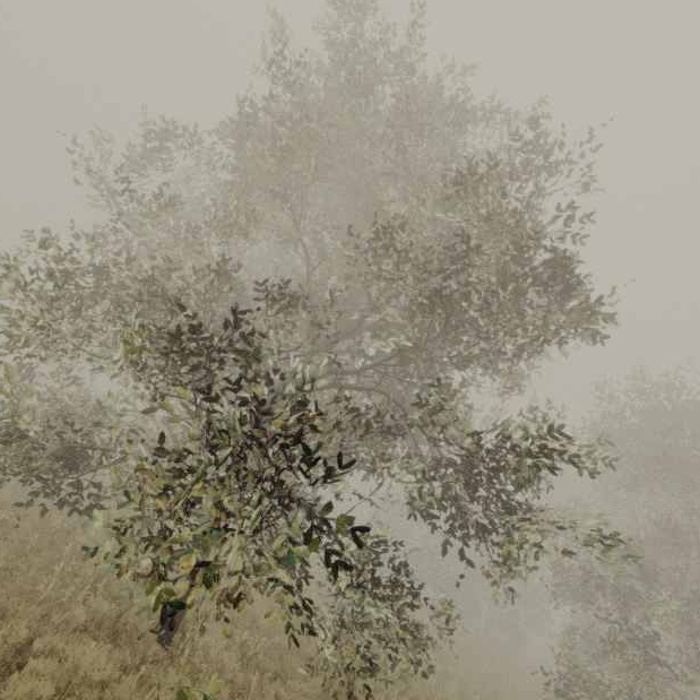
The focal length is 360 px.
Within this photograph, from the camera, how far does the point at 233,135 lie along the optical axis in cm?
972

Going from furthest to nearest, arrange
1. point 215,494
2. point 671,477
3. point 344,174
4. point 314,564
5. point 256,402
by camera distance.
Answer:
point 314,564 → point 671,477 → point 344,174 → point 256,402 → point 215,494

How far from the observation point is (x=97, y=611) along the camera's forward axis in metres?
7.03

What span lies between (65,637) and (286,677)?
4726 millimetres

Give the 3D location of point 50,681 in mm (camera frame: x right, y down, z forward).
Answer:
(-3755, 4154, 4638)

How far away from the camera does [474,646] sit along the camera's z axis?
1012 inches

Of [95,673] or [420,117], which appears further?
[420,117]

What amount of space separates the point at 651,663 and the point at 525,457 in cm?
1115

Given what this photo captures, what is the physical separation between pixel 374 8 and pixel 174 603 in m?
11.9

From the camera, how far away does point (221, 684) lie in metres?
3.20

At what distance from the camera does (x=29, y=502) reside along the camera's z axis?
7663 millimetres

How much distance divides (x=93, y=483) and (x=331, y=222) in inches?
391

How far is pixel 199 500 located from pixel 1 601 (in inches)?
170

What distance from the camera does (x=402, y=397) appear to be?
9.34 meters

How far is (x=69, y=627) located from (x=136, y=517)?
356 cm

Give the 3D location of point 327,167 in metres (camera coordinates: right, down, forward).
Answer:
(-0.62, -5.07, 10.03)

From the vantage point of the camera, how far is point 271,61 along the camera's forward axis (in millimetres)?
7364

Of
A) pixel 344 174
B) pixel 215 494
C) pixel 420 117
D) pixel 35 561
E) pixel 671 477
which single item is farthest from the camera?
pixel 671 477

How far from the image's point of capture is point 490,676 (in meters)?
17.2

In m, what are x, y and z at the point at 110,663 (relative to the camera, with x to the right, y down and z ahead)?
(-3.54, 4.62, 5.44)

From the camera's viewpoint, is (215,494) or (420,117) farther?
(420,117)

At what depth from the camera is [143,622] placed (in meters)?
6.63

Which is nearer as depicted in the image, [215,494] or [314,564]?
[215,494]
